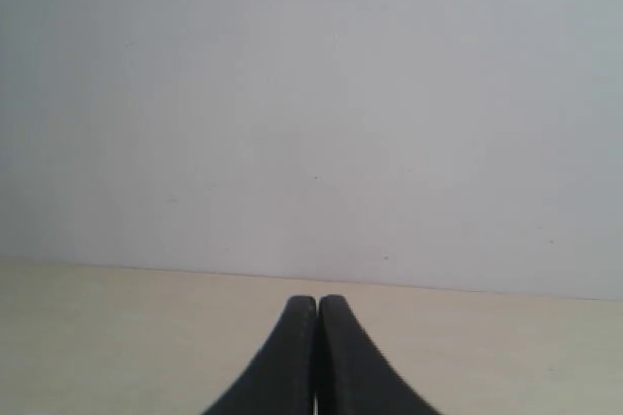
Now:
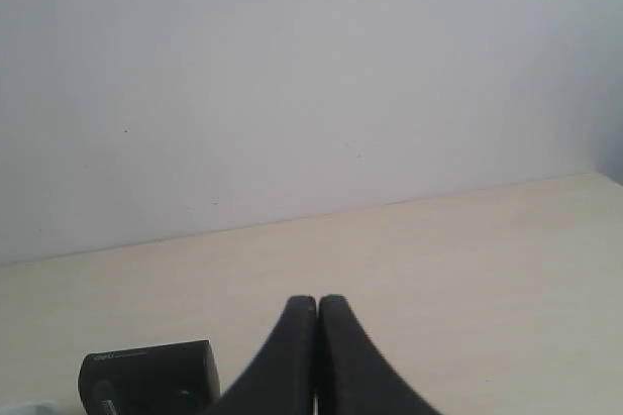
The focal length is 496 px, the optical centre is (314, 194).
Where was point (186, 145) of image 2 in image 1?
[376, 196]
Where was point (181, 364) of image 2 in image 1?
out of view
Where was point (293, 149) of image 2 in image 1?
[485, 218]
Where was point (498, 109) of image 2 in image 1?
out of view
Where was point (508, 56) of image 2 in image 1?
out of view
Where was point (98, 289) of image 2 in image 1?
[276, 316]
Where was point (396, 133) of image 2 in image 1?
[610, 222]
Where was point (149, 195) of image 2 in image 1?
[333, 234]
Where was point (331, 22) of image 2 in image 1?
[559, 98]
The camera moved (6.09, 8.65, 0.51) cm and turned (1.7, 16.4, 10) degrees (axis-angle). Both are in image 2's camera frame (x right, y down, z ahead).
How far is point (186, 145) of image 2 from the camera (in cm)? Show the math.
Match in image 1: (376, 196)
Lens distortion: small
Without the rotation = (376, 196) rotated by (-1.7, -16.4, -10) degrees = (234, 212)
Disparity in y = 212 − 145 = 67 px
Pixels from centre = 212 − 194 = 18 px
Depth = (focal length × move down − pixels from centre × move ahead) / disparity = (496 × 8.65 − 18 × 0.51) / 67 = (4290.4 − 9.18) / 67 = 4281.22 / 67 = 63.9 cm
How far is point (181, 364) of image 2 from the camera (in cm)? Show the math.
Match in image 1: out of view, so can't triangulate
Depth by eye ≈ 34.9 cm
